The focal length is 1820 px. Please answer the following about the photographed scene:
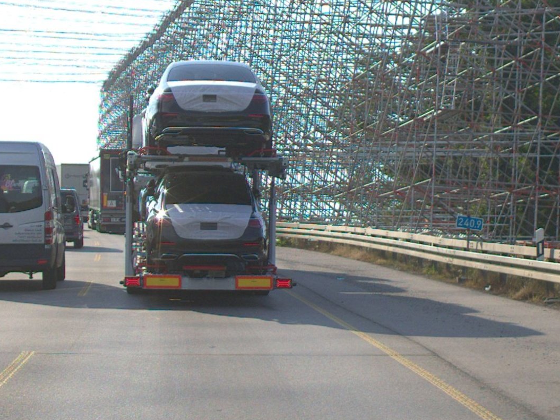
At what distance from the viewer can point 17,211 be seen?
30721 millimetres

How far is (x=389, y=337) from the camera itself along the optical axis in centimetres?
2103

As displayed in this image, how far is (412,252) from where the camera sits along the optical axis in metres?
49.2

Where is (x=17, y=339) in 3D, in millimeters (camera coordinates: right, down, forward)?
(-2924, 1426, 20190)

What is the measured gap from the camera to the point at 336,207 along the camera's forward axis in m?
70.0

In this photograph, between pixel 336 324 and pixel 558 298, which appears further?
pixel 558 298

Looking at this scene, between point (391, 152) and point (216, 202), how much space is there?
1518 inches

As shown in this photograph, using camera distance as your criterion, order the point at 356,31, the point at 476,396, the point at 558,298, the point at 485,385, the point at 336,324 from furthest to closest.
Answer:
the point at 356,31, the point at 558,298, the point at 336,324, the point at 485,385, the point at 476,396

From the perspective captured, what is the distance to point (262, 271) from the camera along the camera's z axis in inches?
1215

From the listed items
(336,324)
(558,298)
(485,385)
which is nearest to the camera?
(485,385)

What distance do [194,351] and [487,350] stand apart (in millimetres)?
3173

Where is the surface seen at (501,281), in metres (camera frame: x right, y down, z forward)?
(4.20, 1.34, 34.66)

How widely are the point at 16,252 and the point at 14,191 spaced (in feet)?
3.33

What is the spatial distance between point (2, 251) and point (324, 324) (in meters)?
8.56

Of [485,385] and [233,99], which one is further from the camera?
[233,99]

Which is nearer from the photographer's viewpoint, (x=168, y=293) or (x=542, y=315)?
(x=542, y=315)

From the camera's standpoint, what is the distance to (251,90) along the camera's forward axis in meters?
26.8

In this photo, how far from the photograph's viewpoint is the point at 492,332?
22.3 m

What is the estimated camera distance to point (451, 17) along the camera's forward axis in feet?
180

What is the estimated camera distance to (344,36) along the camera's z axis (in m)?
70.8

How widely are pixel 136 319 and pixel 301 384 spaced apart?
8.63 meters

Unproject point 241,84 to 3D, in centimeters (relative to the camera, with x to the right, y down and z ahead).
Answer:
(-57, -184, 2680)

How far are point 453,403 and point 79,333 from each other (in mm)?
8067
